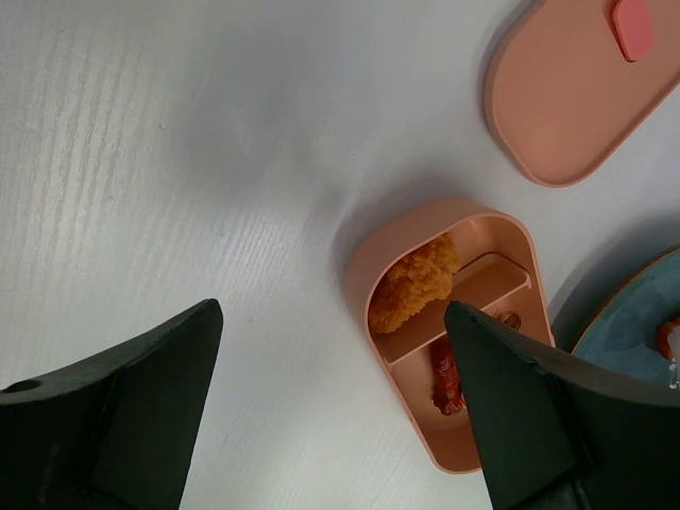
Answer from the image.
### For this image, determine the depth of the orange crumbed nugget at (x=412, y=287). Use m. Return JSON.
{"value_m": 0.214}

### For this image, determine the depth of pixel (x=318, y=442). Use m. Return JSON.
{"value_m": 0.287}

### For this image, determine the depth of pixel (x=340, y=268). Use m. Return JSON.
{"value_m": 0.237}

### For this image, determine the depth of pixel (x=166, y=55). Use m. Return JSON.
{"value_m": 0.172}

### For this image, determine the depth of pixel (x=68, y=52). Use m. Return JSON.
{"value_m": 0.162}

### For this image, determine the depth of pixel (x=408, y=156). Use m. Return JSON.
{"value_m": 0.223}

### Give an estimate of the distance between pixel (x=339, y=207) and the orange crumbed nugget at (x=412, y=287). Use m. Return JSON.
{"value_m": 0.057}

### Find the distance between pixel (x=339, y=207) and the camera. Use m. Return JSON.
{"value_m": 0.222}

